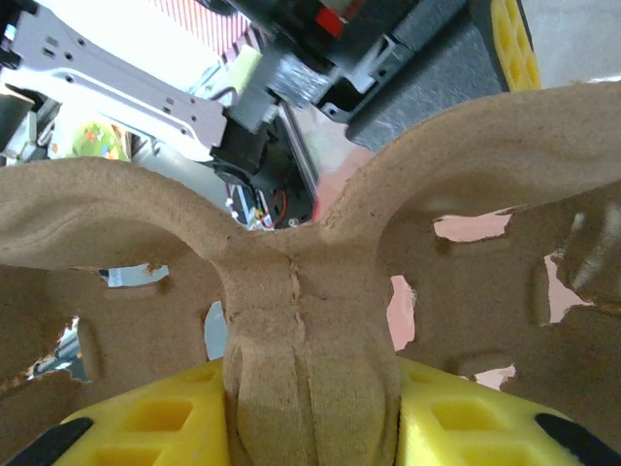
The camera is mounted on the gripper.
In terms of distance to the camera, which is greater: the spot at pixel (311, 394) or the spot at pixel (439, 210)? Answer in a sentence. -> The spot at pixel (439, 210) lies farther out.
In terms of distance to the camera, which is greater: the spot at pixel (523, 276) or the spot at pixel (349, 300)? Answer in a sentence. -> The spot at pixel (523, 276) lies farther out.
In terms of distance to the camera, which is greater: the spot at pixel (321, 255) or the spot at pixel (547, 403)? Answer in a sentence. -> The spot at pixel (547, 403) lies farther out.
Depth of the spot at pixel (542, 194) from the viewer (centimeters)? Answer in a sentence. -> It's roughly 8.1 centimetres from the lens.
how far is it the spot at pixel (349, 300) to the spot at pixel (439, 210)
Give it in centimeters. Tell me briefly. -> About 3.6 centimetres, straight-line.
